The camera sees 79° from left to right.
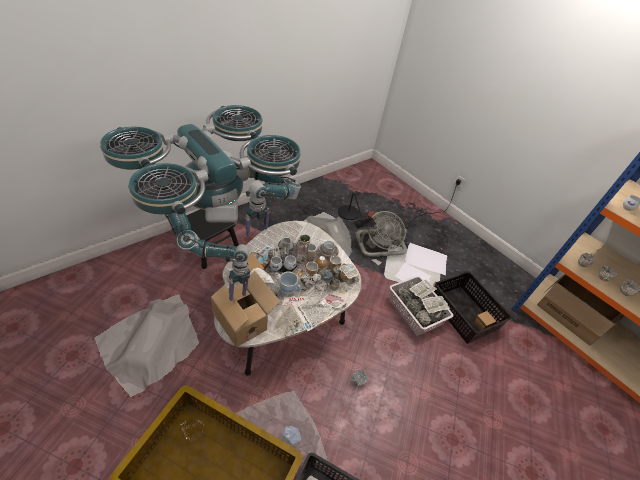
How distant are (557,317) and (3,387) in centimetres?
315.8

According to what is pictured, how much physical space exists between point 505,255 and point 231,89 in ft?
7.768

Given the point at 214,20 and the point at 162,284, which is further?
the point at 162,284

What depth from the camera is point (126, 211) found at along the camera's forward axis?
2466 mm

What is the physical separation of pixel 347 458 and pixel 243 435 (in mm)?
514

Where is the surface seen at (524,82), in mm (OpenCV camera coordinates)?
(1318, -1015, 2479)

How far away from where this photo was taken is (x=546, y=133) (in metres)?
2.488

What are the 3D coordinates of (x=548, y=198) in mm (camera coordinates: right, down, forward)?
(1562, -284, 2630)

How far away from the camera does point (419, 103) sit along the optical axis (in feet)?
10.378

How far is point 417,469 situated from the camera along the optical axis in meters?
1.862

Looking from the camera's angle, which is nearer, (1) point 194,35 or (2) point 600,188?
(1) point 194,35

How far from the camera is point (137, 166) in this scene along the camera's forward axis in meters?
1.579

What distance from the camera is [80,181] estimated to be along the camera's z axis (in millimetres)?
2161

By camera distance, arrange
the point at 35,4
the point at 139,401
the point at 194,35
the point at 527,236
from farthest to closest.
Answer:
the point at 527,236, the point at 194,35, the point at 139,401, the point at 35,4

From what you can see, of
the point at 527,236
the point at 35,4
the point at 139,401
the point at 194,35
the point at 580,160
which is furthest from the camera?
the point at 527,236

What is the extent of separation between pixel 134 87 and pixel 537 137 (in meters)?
2.473

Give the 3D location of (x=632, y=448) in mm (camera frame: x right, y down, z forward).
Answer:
(1683, 1123, 2071)

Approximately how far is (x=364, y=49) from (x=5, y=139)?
2316 millimetres

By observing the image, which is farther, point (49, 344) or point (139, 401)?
point (49, 344)

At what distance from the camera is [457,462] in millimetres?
1908

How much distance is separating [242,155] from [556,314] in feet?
7.250

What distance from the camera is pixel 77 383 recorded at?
6.372 feet

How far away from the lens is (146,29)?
189.9 centimetres
